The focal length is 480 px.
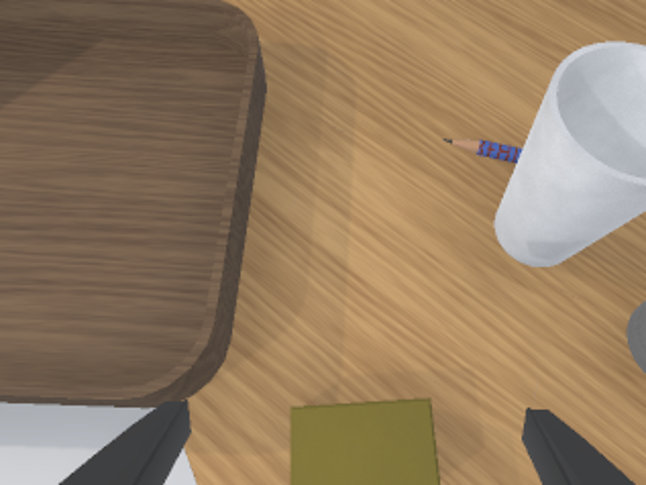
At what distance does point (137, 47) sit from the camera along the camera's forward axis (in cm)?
34.2

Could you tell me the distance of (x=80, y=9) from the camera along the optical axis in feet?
1.07

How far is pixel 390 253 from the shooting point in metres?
0.28

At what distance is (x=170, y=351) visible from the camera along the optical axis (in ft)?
0.83

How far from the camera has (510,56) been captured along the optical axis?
1.110 feet

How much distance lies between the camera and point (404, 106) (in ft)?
1.05

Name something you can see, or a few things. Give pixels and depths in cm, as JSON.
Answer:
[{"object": "block", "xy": [363, 449], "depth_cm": 20.8}, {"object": "cup", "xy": [620, 127], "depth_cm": 22.5}, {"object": "tray", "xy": [43, 190], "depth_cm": 29.6}, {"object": "pen", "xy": [490, 149], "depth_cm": 29.5}]

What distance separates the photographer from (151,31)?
0.34 m

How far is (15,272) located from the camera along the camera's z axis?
0.902ft

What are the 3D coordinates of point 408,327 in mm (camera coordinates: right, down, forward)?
(48, 47, 257)
